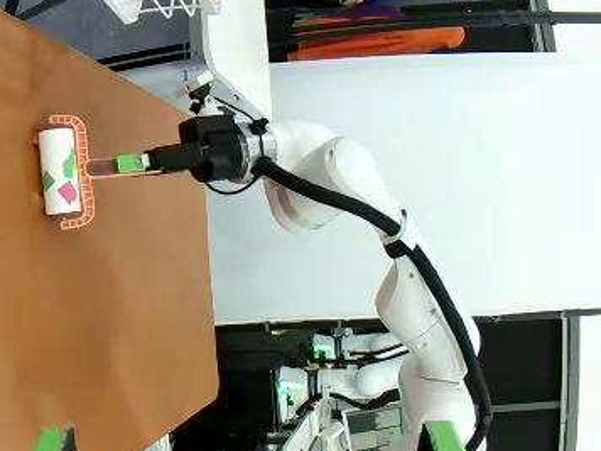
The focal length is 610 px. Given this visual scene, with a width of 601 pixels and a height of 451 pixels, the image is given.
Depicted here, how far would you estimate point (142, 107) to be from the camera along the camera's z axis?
0.969 metres

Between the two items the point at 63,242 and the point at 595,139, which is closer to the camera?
the point at 63,242

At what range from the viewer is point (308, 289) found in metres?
1.972

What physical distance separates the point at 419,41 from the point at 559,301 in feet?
4.474

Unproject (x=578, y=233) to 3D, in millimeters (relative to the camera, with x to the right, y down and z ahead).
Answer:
(894, 16, 1835)

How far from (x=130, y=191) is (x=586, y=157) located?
1.519m

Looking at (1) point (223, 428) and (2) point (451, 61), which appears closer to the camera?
(2) point (451, 61)

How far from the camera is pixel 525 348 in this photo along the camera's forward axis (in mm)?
3577

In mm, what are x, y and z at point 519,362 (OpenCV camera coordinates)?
(1371, 825, 3583)

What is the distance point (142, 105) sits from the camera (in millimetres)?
969

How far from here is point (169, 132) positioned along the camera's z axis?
1079 millimetres

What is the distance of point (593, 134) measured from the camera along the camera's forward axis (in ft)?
6.026

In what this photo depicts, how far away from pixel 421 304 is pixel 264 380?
1.555 meters

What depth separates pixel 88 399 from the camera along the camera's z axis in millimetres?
730

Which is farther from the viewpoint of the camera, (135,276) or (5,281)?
(135,276)

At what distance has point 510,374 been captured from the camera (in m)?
3.589

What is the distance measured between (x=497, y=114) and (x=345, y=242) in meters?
0.648

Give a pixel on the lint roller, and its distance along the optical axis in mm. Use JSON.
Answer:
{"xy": [61, 178], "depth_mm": 666}
